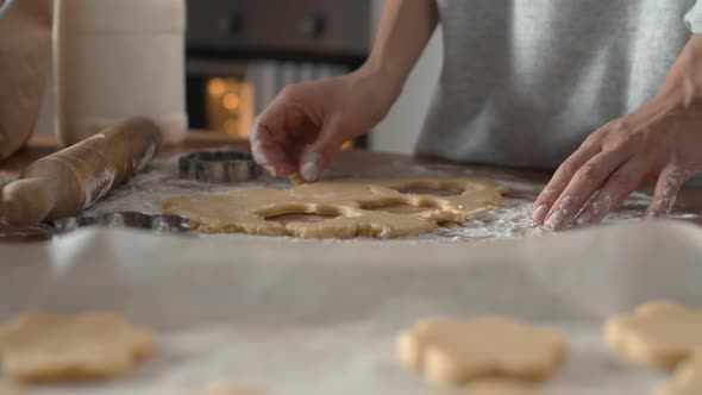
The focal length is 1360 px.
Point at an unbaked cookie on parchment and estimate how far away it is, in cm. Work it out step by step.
Location: (480, 349)
Edges: (395, 348), (566, 350)
Apparent size = sqrt((566 - 395)^2 + (350 - 348)^2) = 171 px
True size ≈ 8.3 cm
Depth = focal length * true size / apparent size = 1360 * 8.3 / 171 = 66.0 cm
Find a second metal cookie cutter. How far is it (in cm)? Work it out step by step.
Location: (219, 167)
Edges: (179, 165), (262, 169)
Apparent size = sqrt((262 - 179)^2 + (169 - 165)^2) = 83 px
True size ≈ 6.6 cm
Depth = focal length * true size / apparent size = 1360 * 6.6 / 83 = 108.1 cm
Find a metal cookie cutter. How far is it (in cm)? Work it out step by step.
Location: (126, 221)
Edges: (52, 223), (189, 223)
Apparent size = 189 - 52 = 137 px
True size ≈ 8.5 cm
Depth = focal length * true size / apparent size = 1360 * 8.5 / 137 = 84.4 cm
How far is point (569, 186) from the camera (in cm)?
89.5
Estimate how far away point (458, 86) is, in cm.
120.7
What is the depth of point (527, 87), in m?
1.156
